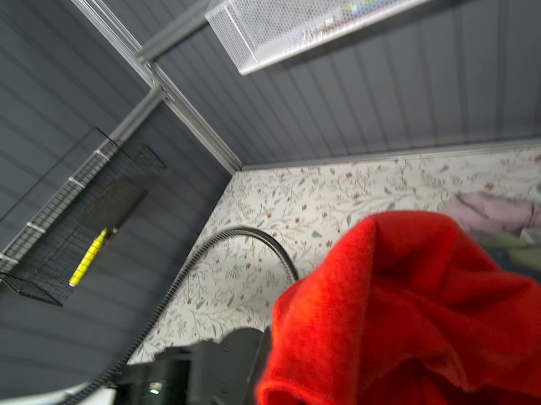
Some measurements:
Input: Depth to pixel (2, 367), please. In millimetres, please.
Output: 605
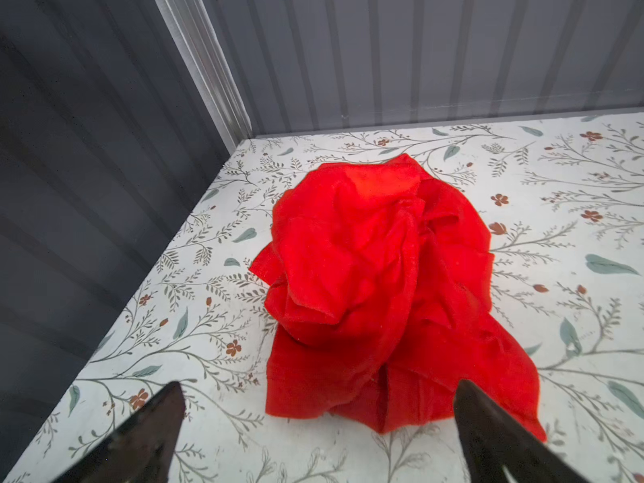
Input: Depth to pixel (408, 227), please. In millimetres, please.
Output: 199
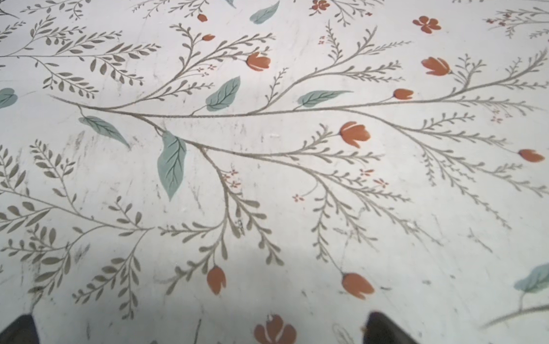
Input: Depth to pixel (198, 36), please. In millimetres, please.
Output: 221
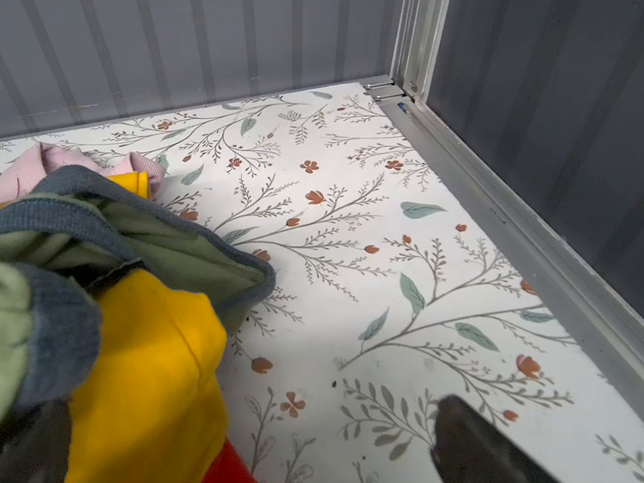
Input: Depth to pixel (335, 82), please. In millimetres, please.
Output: 482
